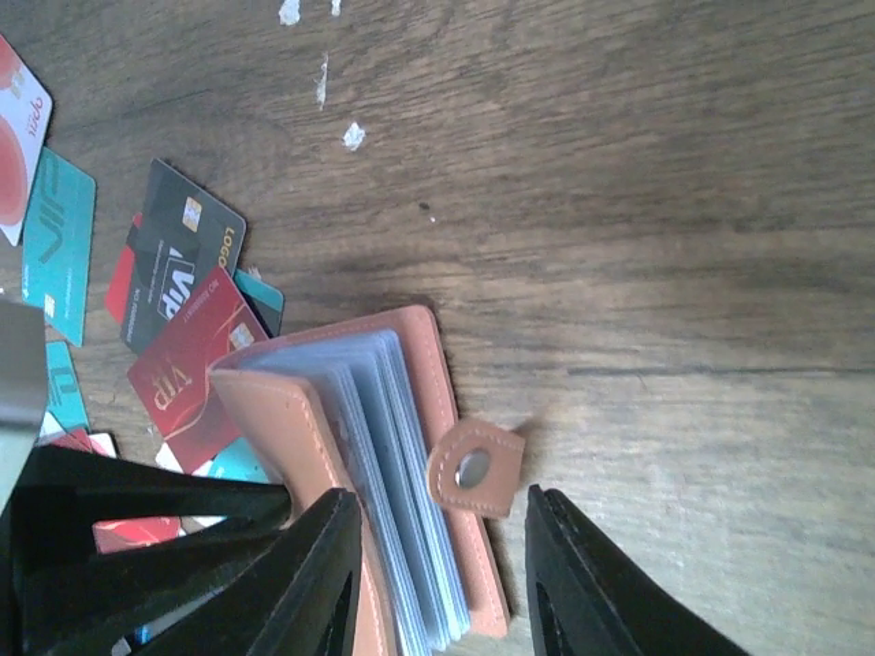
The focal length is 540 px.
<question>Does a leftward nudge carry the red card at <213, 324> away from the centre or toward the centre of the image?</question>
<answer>away from the centre</answer>
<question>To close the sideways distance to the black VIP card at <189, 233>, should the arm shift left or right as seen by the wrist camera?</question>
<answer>left</answer>
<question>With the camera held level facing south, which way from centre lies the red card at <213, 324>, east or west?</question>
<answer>east</answer>
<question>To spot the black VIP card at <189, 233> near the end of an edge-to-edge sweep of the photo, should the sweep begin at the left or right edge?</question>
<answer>right</answer>
